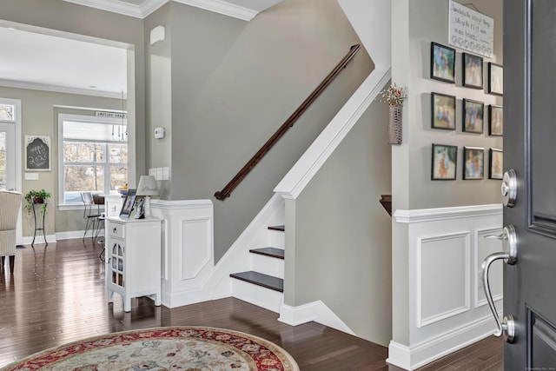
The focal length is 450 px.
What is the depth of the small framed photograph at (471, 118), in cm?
320.5
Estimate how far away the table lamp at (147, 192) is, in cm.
400.4
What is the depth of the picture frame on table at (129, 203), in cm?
415.2
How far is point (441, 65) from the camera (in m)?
2.96
